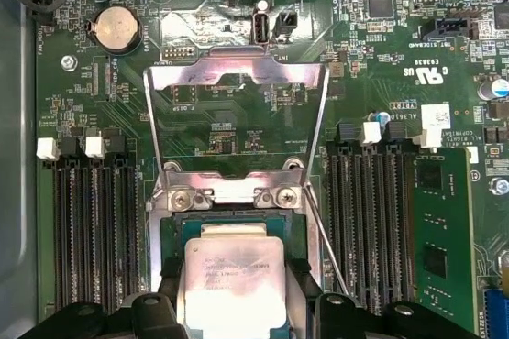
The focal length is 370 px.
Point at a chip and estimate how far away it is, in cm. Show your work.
Location: (379, 1)
Edges: (368, 5), (392, 5)
Size in the image = 392 - 368 = 24 px
True size ≈ 1.1 cm
Depth = focal length · true size / size in the image = 370 · 1.1 / 24 = 17.0 cm
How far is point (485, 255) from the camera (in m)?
0.161
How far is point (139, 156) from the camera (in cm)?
16.6
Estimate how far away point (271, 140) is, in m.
0.166
